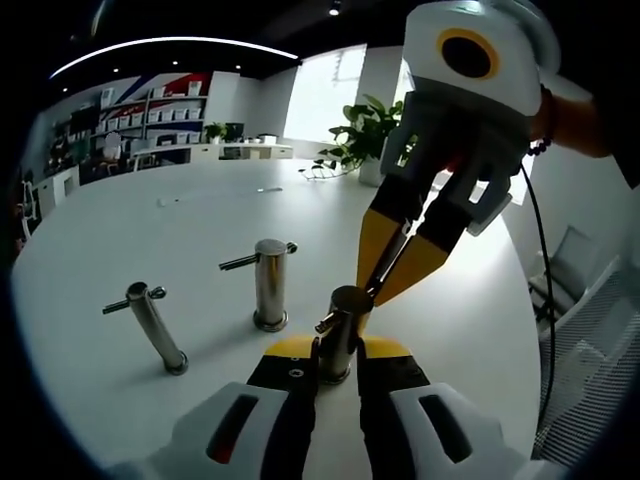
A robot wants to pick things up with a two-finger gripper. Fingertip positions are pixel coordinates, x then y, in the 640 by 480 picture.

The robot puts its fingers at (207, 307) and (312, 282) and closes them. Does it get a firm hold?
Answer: Yes

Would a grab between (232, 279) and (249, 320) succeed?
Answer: Yes

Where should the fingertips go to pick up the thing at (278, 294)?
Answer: [[207, 295], [312, 285]]

